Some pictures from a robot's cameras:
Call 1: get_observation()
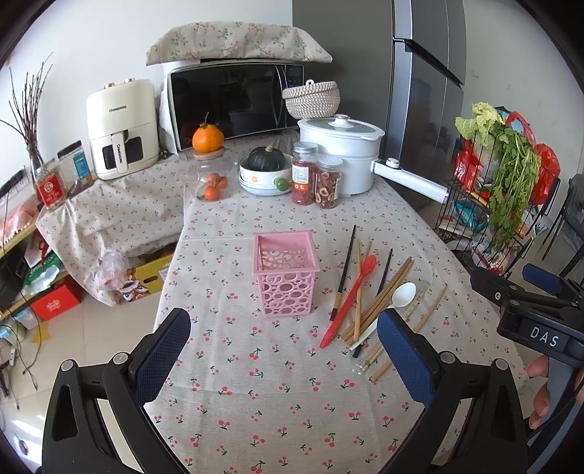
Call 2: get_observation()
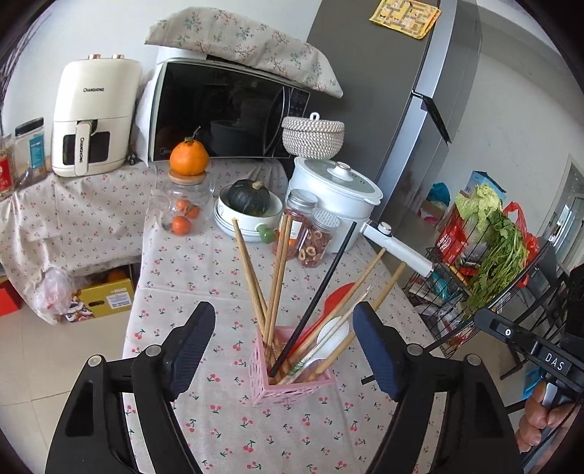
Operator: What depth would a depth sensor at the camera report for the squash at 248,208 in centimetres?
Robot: 48.0
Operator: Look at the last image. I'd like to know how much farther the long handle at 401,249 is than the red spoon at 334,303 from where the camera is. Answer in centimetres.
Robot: 24.8
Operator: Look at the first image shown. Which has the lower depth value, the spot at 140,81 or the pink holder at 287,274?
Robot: pink holder at 287,274
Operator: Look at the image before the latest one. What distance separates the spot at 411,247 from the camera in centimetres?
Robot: 43.5
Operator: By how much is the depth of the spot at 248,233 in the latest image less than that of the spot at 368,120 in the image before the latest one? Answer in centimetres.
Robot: 22.4
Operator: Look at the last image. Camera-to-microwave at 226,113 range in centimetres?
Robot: 48.9
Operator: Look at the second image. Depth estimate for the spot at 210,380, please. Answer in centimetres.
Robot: 25.2
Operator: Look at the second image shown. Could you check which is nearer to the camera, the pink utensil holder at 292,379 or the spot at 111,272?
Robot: pink utensil holder at 292,379
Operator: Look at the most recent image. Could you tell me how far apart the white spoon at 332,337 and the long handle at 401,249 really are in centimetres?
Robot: 37.1
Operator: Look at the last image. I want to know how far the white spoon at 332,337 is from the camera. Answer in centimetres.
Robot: 21.8
